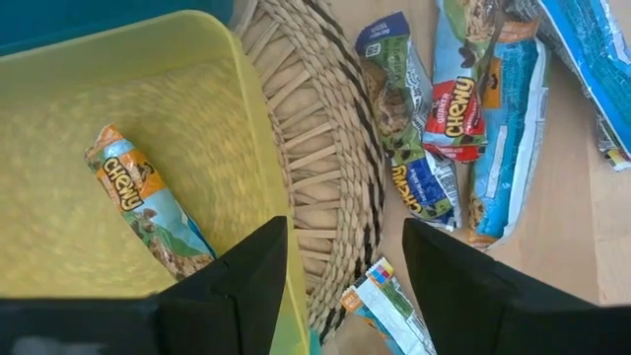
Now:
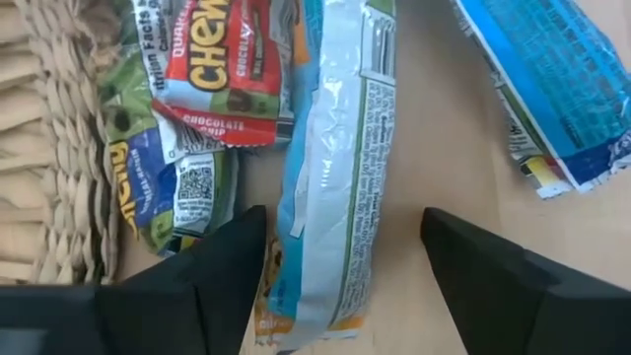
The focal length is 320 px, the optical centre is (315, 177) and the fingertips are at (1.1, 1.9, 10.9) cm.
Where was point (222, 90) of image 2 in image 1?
[460, 136]
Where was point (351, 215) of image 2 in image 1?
[525, 186]
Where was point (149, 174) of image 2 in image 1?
[423, 180]
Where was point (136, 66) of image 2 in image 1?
[413, 127]
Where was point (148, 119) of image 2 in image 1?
[420, 153]
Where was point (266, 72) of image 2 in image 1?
[479, 123]
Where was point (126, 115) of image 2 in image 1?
[409, 153]
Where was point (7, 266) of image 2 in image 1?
[320, 232]
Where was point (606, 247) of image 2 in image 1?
out of view
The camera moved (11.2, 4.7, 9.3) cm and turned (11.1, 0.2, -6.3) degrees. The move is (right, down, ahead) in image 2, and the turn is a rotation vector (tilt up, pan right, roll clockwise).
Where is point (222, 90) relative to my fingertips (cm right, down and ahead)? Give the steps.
Match in image 1: (460, 136)
Lens distortion: small
With the camera's turn undone = (460, 136) rotated by (-11.1, -0.2, 6.3) degrees = (459, 214)
Shift in x = 459 - 222 = 237 px
Pixels from centre = 459 - 315 = 144 px
Depth = (focal length * move right - pixels from centre * move ahead) / shift = (320 * 11.2 - 144 * 9.3) / 237 = (3584 - 1339.2) / 237 = 2244.8 / 237 = 9.5 cm
Right of the camera = (x - centre x) * depth / focal length = (222 - 315) * 9.5 / 320 = -2.8 cm
Down from the camera = (y - centre y) * depth / focal length = (90 - 177) * 9.5 / 320 = -2.6 cm
From the fingertips = (right, down, depth) - fingertips = (-2.8, -2.6, 9.5) - (1.1, 1.9, 10.9) = (-3.9, -4.5, -1.4) cm
Would the fingertips close on that exact spot? no
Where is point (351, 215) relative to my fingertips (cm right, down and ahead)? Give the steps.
Match in image 1: (525, 186)
Lens distortion: small
With the camera's turn undone = (525, 186) rotated by (-11.1, -0.2, 6.3) degrees = (524, 273)
Shift in x = 524 - 351 = 173 px
Pixels from centre = 524 - 315 = 209 px
Depth = (focal length * move right - pixels from centre * move ahead) / shift = (320 * 11.2 - 209 * 9.3) / 173 = (3584 - 1943.7) / 173 = 1640.3 / 173 = 9.5 cm
Right of the camera = (x - centre x) * depth / focal length = (351 - 315) * 9.5 / 320 = 1.1 cm
Down from the camera = (y - centre y) * depth / focal length = (215 - 177) * 9.5 / 320 = 1.1 cm
From the fingertips = (right, down, depth) - fingertips = (1.1, 1.1, 9.5) - (1.1, 1.9, 10.9) = (0.0, -0.8, -1.4) cm
Would the fingertips close on that exact spot? maybe
